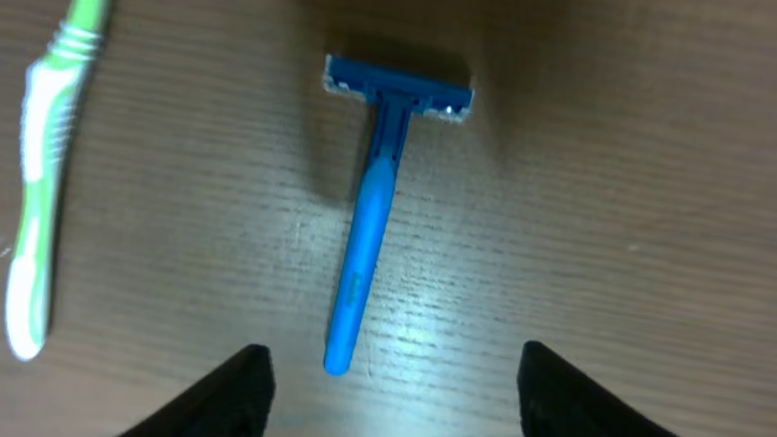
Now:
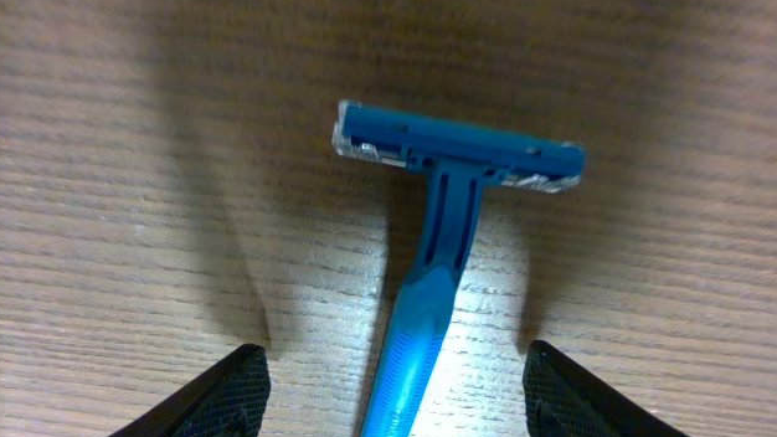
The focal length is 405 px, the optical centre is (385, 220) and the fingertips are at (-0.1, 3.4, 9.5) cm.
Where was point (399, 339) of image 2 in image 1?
[359, 211]
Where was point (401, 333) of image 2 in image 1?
[362, 205]
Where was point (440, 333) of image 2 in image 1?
[386, 205]
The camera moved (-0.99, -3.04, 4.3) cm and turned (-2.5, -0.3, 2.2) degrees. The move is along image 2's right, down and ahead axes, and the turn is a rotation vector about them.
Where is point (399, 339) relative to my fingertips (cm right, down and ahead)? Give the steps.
Match in image 1: (359, 211)
Lens distortion: small
Without the rotation = (359, 211) rotated by (2.5, 0.3, -2.2) degrees = (360, 194)
Disparity in y = 194 − 339 = -145 px
Pixels from centre = 194 − 220 = -26 px
Depth = (focal length × move down − pixels from centre × move ahead) / disparity = (405 × (-3.04) − (-26) × 4.3) / (-145) = (-1231.2 − (-111.8)) / (-145) = -1119.4 / (-145) = 7.7 cm
Right of the camera = (x − centre x) × depth / focal length = (399 − 385) × 7.7 / 405 = 0.3 cm
Down from the camera = (y − centre y) × depth / focal length = (339 − 220) × 7.7 / 405 = 2.3 cm
From the fingertips = (right, down, depth) − fingertips = (0.3, 2.3, 7.7) − (-0.1, 3.4, 9.5) = (0.4, -1.1, -1.8) cm
Would the fingertips close on that exact spot? maybe
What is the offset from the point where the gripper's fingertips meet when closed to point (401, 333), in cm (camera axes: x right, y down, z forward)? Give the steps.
Match in image 1: (362, 205)
Lens distortion: small
Without the rotation = (362, 205) rotated by (2.5, 0.3, -2.2) degrees = (363, 188)
Disparity in y = 188 − 333 = -145 px
Pixels from centre = 188 − 220 = -32 px
Depth = (focal length × move down − pixels from centre × move ahead) / disparity = (405 × (-3.04) − (-32) × 4.3) / (-145) = (-1231.2 − (-137.6)) / (-145) = -1093.6 / (-145) = 7.5 cm
Right of the camera = (x − centre x) × depth / focal length = (401 − 385) × 7.5 / 405 = 0.3 cm
Down from the camera = (y − centre y) × depth / focal length = (333 − 220) × 7.5 / 405 = 2.1 cm
From the fingertips = (right, down, depth) − fingertips = (0.3, 2.1, 7.5) − (-0.1, 3.4, 9.5) = (0.4, -1.3, -2.0) cm
Would the fingertips close on that exact spot? no
